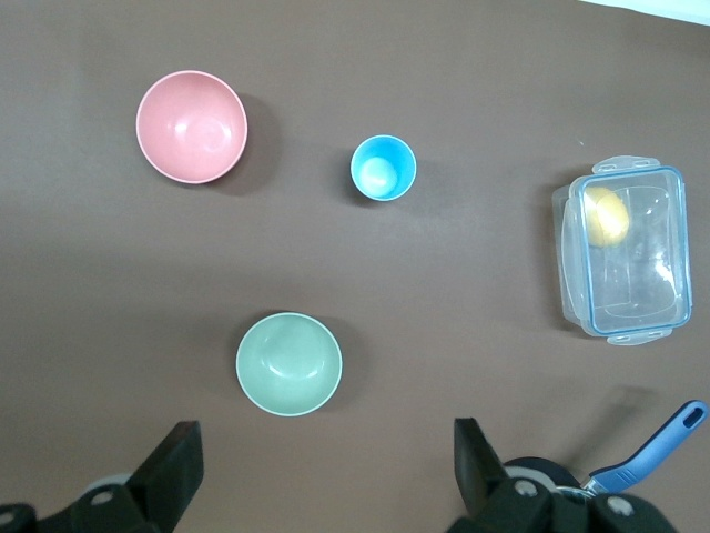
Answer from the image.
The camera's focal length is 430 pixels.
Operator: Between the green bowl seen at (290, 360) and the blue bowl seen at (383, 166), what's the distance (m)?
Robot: 0.294 meters
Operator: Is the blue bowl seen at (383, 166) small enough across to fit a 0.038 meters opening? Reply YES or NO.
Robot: NO
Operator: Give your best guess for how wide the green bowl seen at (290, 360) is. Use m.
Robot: 0.139 meters
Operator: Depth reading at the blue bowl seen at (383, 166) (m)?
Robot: 0.575 meters
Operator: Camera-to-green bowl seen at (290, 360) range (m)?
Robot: 0.593 meters
